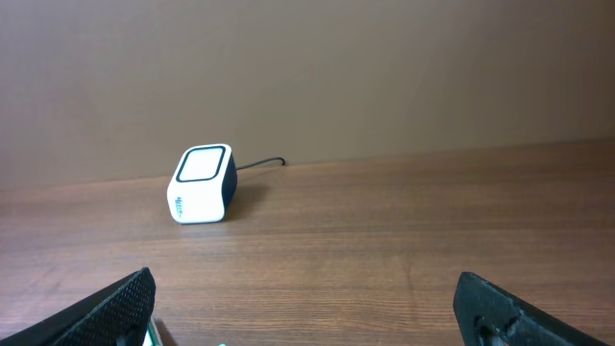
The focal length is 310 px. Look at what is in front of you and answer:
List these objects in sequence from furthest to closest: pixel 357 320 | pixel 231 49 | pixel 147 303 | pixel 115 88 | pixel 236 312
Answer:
1. pixel 115 88
2. pixel 231 49
3. pixel 236 312
4. pixel 357 320
5. pixel 147 303

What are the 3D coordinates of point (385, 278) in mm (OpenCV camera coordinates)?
(89, 116, 340)

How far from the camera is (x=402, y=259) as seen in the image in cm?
36.3

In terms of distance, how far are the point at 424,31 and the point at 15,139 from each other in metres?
0.875

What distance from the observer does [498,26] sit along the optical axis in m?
0.512

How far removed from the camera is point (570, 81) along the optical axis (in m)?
0.539

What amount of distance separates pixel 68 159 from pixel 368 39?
2.267 feet

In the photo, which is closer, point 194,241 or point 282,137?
point 194,241

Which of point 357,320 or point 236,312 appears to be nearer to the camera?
point 357,320

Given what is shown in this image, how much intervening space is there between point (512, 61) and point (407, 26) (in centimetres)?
19.3

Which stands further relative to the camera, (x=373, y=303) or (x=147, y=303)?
(x=373, y=303)

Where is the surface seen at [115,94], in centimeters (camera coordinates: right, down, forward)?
(-37.9, -15.5, 62.0)

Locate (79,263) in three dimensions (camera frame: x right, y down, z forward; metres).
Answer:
(-0.320, 0.131, 0.439)

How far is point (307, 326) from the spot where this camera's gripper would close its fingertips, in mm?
232

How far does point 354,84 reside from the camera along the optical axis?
573 mm

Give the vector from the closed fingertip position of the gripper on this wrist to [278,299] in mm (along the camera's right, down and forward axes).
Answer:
(-28, 102, 238)

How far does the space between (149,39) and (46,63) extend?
225 mm

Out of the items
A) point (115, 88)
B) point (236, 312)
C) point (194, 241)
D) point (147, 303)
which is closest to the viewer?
point (147, 303)

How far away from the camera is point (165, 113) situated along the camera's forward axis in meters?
0.629

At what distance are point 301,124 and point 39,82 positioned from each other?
0.533 metres

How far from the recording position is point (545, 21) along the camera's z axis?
503mm

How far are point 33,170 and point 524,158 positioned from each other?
103.4 cm

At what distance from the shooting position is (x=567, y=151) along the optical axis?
548 millimetres

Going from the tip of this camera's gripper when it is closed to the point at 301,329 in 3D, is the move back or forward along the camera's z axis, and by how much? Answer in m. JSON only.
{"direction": "forward", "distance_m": 0.201}

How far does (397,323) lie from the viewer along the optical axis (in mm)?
288

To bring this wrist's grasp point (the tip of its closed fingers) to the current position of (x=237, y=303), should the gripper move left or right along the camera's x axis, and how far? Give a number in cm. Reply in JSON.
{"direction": "left", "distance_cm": 7.2}

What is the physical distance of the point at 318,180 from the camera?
0.575 m
